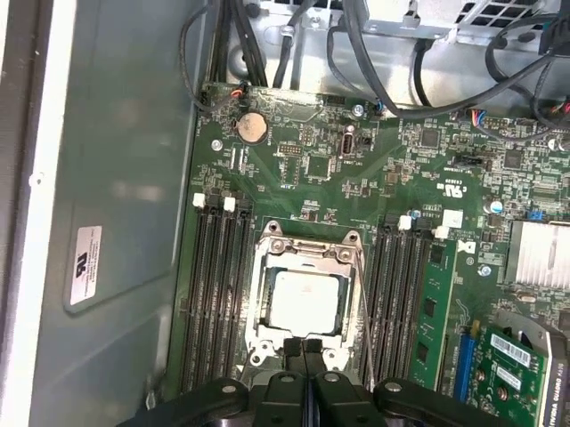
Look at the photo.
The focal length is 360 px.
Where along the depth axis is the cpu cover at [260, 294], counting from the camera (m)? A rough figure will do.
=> approximately 0.24 m
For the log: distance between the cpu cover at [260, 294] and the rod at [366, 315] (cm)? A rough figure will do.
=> approximately 7 cm
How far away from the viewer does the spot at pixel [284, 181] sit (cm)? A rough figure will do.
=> approximately 25 cm
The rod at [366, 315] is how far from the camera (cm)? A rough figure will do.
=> approximately 24 cm
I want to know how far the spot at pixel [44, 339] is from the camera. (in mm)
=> approximately 121 mm
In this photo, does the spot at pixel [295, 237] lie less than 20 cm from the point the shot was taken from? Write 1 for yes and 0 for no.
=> 0
